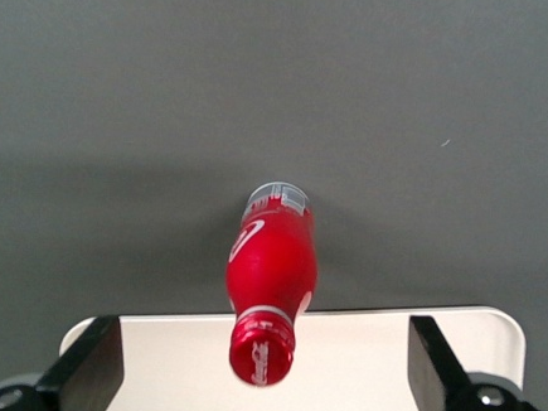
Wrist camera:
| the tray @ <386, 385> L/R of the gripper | right |
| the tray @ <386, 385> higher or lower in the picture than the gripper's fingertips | lower |
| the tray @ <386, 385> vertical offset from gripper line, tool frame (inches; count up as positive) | -6.5 |
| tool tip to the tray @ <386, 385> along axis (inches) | 8.9 |
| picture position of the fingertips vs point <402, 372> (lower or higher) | higher |
